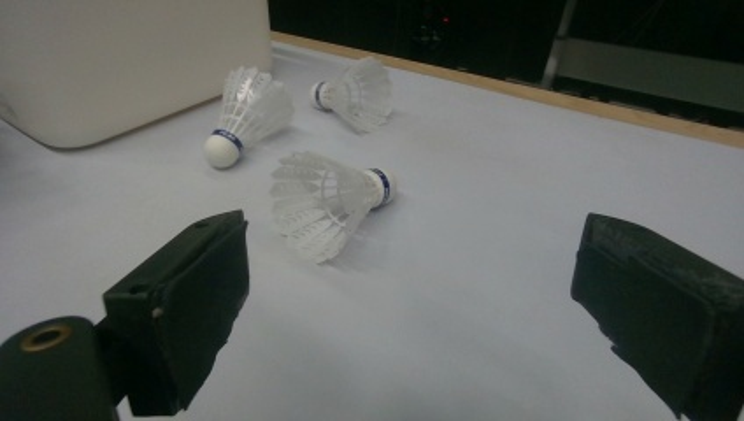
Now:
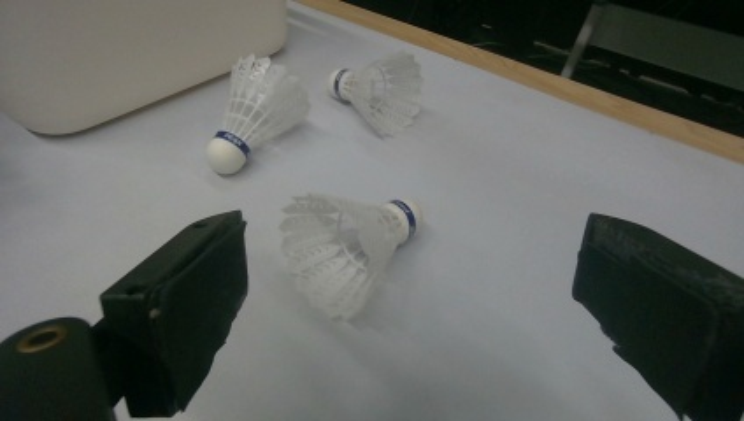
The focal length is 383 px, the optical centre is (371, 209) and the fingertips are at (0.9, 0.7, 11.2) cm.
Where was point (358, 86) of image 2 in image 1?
[336, 91]
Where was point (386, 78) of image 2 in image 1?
[360, 85]
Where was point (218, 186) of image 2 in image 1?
[215, 178]
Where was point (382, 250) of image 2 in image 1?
[360, 209]
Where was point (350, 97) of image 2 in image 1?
[329, 103]
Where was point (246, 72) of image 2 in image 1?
[237, 81]
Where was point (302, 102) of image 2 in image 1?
[287, 105]
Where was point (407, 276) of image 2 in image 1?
[385, 233]
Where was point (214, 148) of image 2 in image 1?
[211, 144]
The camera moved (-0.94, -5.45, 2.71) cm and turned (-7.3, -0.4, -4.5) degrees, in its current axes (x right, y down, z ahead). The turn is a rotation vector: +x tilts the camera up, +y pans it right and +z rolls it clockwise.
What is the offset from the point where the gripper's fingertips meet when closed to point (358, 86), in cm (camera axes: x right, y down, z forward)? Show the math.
Match in image 1: (336, 91)
Lens distortion: small
Without the rotation = (336, 91) rotated by (7.3, 0.4, 4.5) degrees = (349, 33)
Shift in y = 33 - 86 = -53 px
Pixels from centre = 33 - 209 = -176 px
Depth = (focal length · move down - pixels from centre · move ahead) / shift = (383 · (-5.45) - (-176) · 2.71) / (-53) = (-2087.35 - (-476.96)) / (-53) = -1610.39 / (-53) = 30.4 cm
Right of the camera = (x - centre x) · depth / focal length = (358 - 371) · 30.4 / 383 = -1.0 cm
Down from the camera = (y - centre y) · depth / focal length = (86 - 209) · 30.4 / 383 = -9.8 cm
From the fingertips = (right, down, depth) - fingertips = (-1.0, -9.8, 30.4) - (0.9, 0.7, 11.2) = (-1.9, -10.5, 19.2) cm
Between the fingers? no
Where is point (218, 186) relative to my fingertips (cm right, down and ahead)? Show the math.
Match in image 1: (215, 178)
Lens distortion: small
Without the rotation = (215, 178) rotated by (7.3, 0.4, 4.5) degrees = (220, 116)
Shift in y = 116 - 186 = -70 px
Pixels from centre = 116 - 209 = -93 px
Depth = (focal length · move down - pixels from centre · move ahead) / shift = (383 · (-5.45) - (-93) · 2.71) / (-70) = (-2087.35 - (-252.03)) / (-70) = -1835.32 / (-70) = 26.2 cm
Right of the camera = (x - centre x) · depth / focal length = (218 - 371) · 26.2 / 383 = -10.5 cm
Down from the camera = (y - centre y) · depth / focal length = (186 - 209) · 26.2 / 383 = -1.6 cm
From the fingertips = (right, down, depth) - fingertips = (-10.5, -1.6, 26.2) - (0.9, 0.7, 11.2) = (-11.4, -2.3, 15.0) cm
Between the fingers? no
